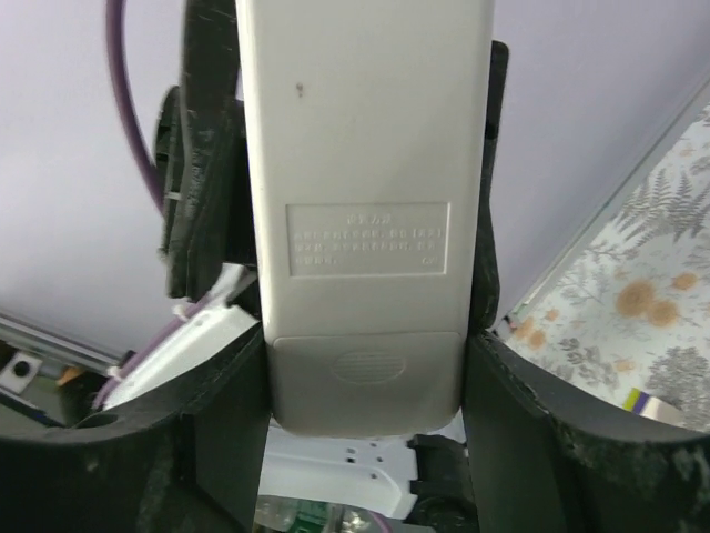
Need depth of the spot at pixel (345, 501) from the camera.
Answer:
Around 46.1 centimeters.
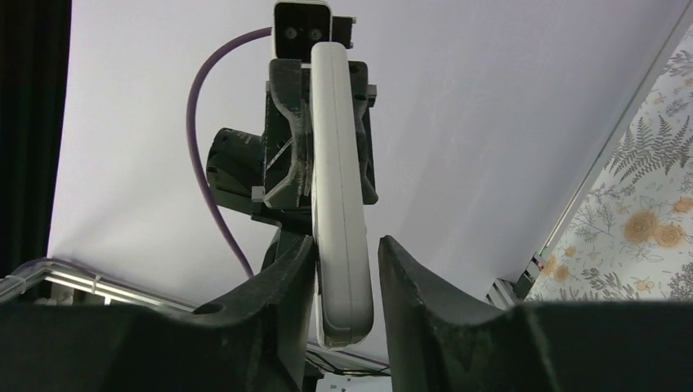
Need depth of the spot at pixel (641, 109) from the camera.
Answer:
Around 51.8 centimeters.
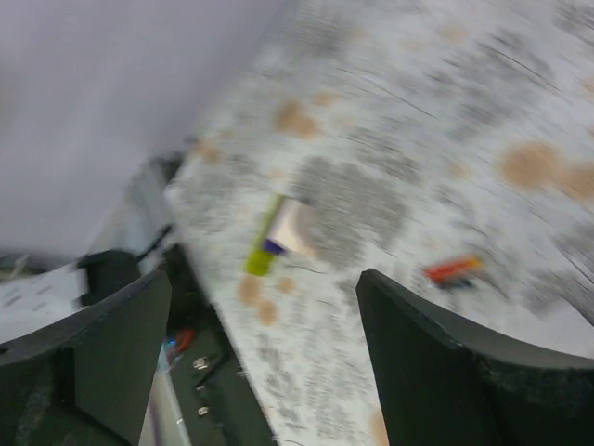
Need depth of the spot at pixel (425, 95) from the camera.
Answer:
Around 39.1 centimeters.
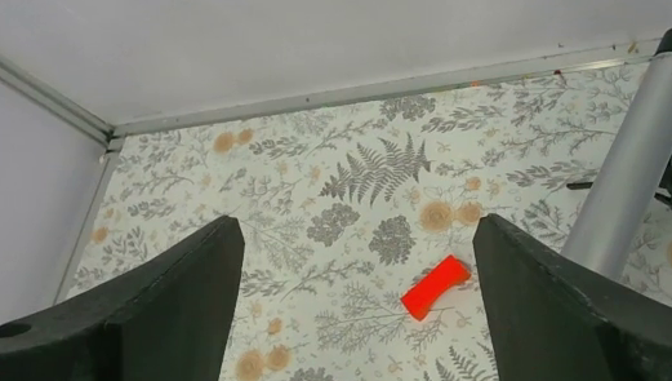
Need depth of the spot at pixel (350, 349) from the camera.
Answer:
Around 64.1 centimeters.
